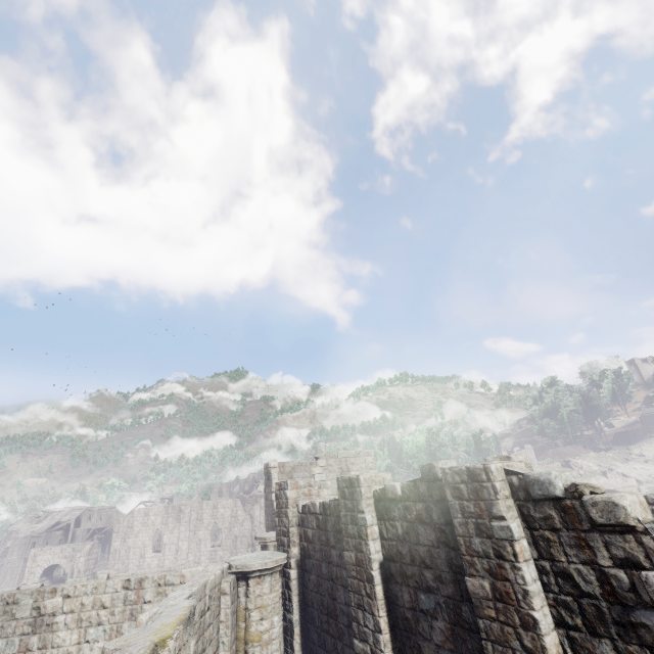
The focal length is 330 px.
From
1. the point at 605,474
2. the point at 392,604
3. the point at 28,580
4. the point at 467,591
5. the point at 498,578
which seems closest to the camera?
the point at 498,578

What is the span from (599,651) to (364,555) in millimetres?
5280

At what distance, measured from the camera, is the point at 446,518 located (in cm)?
764

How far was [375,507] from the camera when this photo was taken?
31.4 ft

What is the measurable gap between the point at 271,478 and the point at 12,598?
13.5 meters

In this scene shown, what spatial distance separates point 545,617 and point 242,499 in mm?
83703

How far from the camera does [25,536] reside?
2016 inches

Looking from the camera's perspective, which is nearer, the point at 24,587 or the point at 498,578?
the point at 498,578

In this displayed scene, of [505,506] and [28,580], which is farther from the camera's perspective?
[28,580]

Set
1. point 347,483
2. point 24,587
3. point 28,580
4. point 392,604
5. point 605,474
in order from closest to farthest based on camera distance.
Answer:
point 392,604 → point 347,483 → point 24,587 → point 28,580 → point 605,474

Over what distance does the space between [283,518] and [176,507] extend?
43.0 metres

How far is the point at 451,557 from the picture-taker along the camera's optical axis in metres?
7.38

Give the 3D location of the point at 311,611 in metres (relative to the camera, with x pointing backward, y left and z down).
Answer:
(-11.39, 0.55, 9.91)

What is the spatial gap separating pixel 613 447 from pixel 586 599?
97.4 m

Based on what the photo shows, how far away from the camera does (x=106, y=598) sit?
36.0 ft

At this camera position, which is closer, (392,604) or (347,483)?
(392,604)

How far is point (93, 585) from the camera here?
1116cm

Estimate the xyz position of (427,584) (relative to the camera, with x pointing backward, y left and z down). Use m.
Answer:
(-7.76, -2.39, 6.10)

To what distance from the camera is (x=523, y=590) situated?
5754 millimetres

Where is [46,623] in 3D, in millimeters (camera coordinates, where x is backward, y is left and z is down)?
(-10672, 9154, 9688)

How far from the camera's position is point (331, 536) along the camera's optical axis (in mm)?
11086

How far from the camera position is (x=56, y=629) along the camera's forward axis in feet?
34.8

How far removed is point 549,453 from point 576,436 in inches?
455
